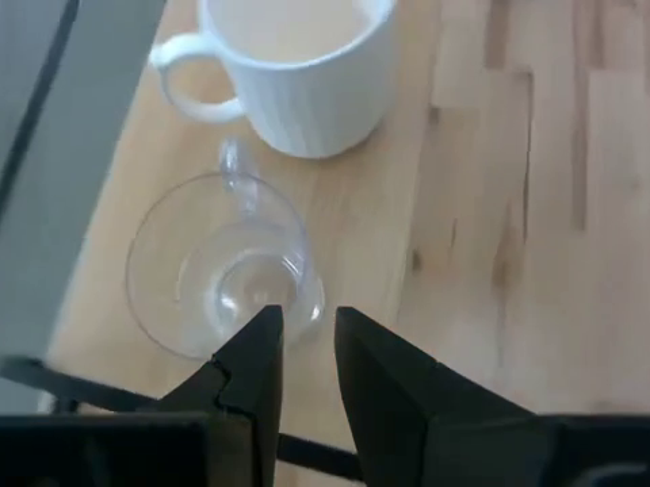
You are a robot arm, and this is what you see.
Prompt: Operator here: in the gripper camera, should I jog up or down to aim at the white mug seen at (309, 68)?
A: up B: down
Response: A: up

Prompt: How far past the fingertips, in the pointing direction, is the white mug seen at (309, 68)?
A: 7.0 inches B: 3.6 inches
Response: B: 3.6 inches

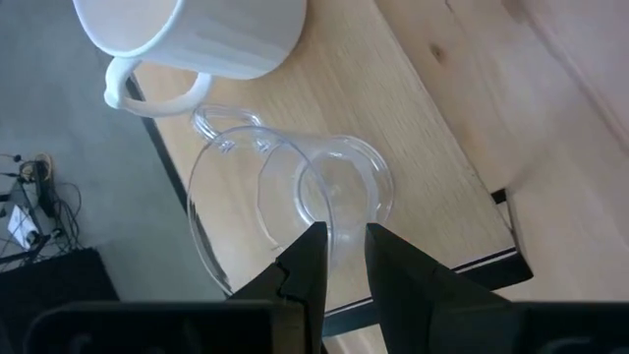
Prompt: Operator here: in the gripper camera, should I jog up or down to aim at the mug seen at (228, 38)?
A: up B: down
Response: A: up

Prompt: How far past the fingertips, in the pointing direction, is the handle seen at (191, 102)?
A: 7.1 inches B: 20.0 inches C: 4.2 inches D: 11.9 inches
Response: C: 4.2 inches

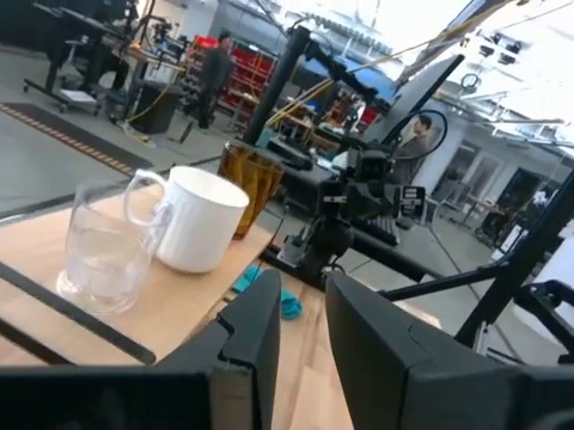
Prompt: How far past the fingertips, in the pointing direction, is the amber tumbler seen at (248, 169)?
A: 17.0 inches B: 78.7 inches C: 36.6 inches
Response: A: 17.0 inches

